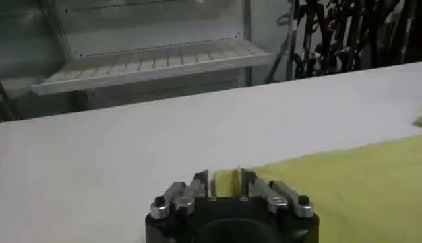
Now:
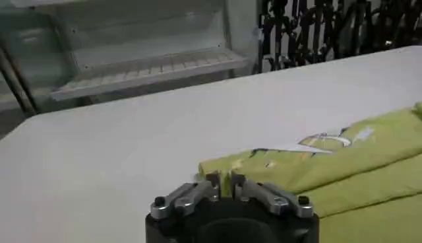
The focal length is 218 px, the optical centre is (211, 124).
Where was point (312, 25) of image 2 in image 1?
[350, 17]
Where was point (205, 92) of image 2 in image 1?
[232, 103]
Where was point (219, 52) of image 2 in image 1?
[237, 44]
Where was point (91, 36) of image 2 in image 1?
[86, 18]
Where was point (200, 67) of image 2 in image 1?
[216, 61]
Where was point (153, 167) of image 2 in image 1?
out of view
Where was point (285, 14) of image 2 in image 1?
[319, 2]
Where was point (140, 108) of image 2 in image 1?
[134, 126]
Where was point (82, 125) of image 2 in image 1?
[42, 152]
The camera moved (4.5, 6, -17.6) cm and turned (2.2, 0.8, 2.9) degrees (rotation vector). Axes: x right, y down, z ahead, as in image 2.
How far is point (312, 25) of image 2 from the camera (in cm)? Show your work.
Match in image 1: (350, 17)
Lens distortion: small
Corrected for the turn = (350, 17) rotated by (-2.2, -0.8, -2.9) degrees = (338, 21)
Shift in x = 338 - 312 = 26 px
Pixels from centre = 338 - 211 = 127 px
Depth = (focal length * move right - pixels from centre * move ahead) / shift = (218 * 4.5 - 127 * (-17.6)) / 26 = (981 - (-2235.2)) / 26 = 3216.2 / 26 = 123.7 cm
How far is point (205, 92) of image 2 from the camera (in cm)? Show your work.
Match in image 1: (232, 103)
Lens distortion: small
Corrected for the turn = (232, 103) rotated by (-2.2, -0.8, -2.9) degrees = (228, 110)
Shift in x = 228 - 205 = 23 px
Pixels from centre = 228 - 211 = 17 px
Depth = (focal length * move right - pixels from centre * move ahead) / shift = (218 * 4.5 - 17 * (-17.6)) / 23 = (981 - (-299.2)) / 23 = 1280.2 / 23 = 55.7 cm
